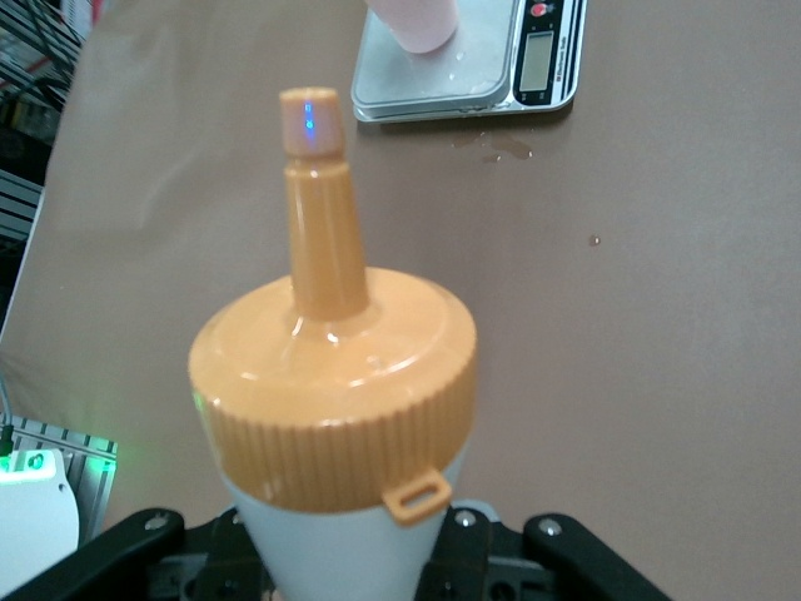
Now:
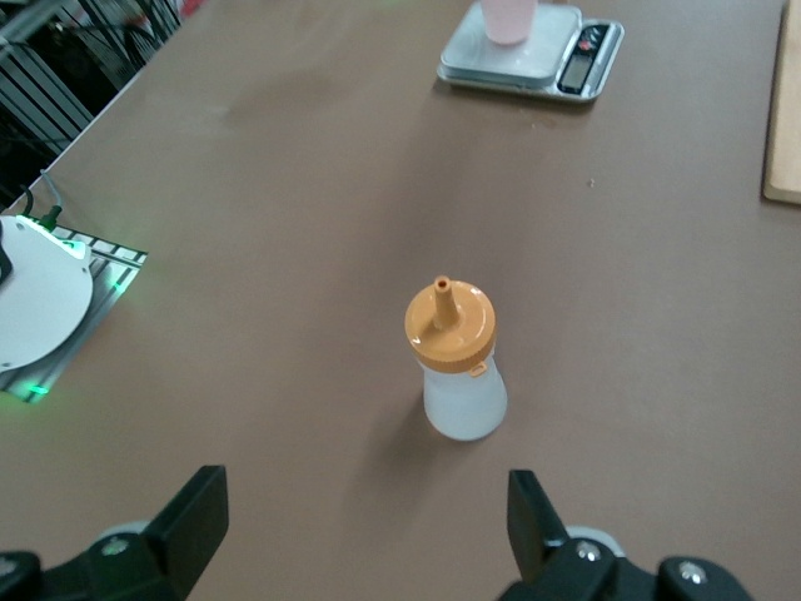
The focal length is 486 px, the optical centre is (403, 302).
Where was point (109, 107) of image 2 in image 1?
[29, 248]
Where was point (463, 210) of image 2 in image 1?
hidden
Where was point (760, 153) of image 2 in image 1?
out of view
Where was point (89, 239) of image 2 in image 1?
[60, 432]
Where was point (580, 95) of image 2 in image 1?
[549, 102]
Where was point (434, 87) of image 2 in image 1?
[360, 129]
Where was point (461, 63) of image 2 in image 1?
[379, 97]
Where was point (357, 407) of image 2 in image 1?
out of view
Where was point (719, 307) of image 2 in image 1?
out of view
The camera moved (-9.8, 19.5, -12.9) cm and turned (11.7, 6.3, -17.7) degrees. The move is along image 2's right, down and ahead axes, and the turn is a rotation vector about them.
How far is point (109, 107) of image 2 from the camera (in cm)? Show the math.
In image 1: (29, 248)
Lens distortion: small
With the camera's turn undone = (29, 248) rotated by (-11.7, -6.3, 17.7) degrees = (-29, 218)
Shift in x = -29 − 109 = -138 px
Pixels from centre = -29 − 403 = -432 px
Depth = (focal length × move right − pixels from centre × move ahead) ÷ shift = (486 × (-9.8) − (-432) × (-12.9)) ÷ (-138) = (-4762.8 − 5572.8) ÷ (-138) = -10335.6 ÷ (-138) = 74.9 cm
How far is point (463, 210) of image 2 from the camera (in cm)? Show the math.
In image 1: hidden, so can't triangulate
Depth ≈ 52.2 cm
